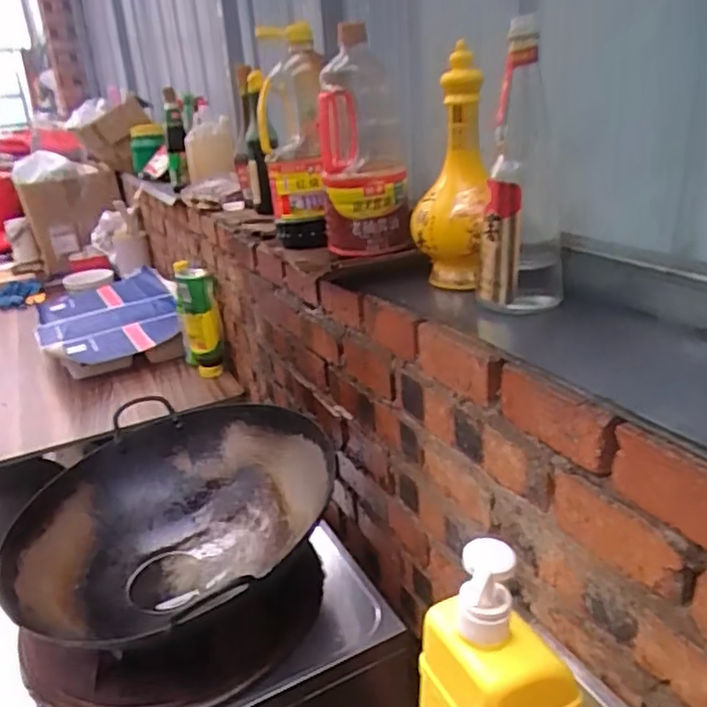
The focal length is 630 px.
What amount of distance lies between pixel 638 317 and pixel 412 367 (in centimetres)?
23.0

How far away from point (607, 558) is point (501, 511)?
4.83 inches

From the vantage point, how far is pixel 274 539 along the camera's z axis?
0.889 m

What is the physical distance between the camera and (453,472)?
643mm

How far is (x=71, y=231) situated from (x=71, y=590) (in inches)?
69.21

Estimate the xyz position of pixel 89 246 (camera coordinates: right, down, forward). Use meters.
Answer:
(-0.940, -0.383, 2.254)

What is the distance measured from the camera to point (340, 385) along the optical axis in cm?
86.3

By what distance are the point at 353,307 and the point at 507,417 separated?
0.947ft

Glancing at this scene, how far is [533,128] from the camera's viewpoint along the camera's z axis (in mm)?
610

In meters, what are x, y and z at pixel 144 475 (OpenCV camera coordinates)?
(-0.336, 0.195, 1.016)

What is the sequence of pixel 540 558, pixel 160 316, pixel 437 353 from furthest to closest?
pixel 160 316 > pixel 437 353 > pixel 540 558

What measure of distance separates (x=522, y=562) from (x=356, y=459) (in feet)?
1.145

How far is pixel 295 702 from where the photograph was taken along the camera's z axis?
763 millimetres

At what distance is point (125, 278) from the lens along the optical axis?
1997 mm

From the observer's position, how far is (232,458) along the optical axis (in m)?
1.015

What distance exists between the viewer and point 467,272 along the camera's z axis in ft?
2.296

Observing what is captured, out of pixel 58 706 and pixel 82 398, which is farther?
pixel 82 398

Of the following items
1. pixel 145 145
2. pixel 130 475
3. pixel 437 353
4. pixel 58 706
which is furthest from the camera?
pixel 145 145

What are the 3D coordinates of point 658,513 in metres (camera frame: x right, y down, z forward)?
(0.201, 0.105, 0.416)

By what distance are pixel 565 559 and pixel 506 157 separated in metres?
0.366

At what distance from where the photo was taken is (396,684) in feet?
2.711

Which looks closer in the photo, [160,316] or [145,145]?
[160,316]

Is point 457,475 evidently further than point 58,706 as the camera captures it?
No
